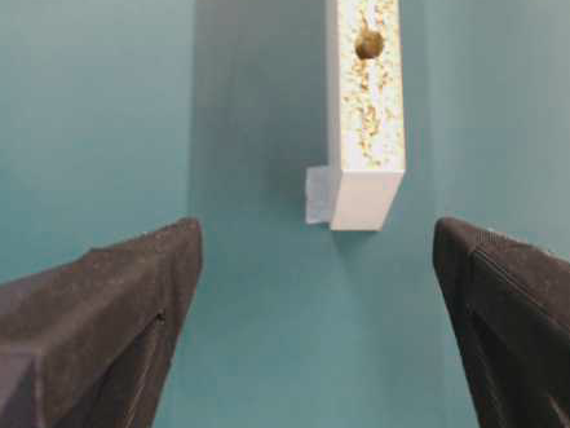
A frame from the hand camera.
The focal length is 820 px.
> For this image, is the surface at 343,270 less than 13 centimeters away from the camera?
Nope
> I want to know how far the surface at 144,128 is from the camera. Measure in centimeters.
25.7 centimeters
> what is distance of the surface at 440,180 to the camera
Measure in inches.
10.0 inches
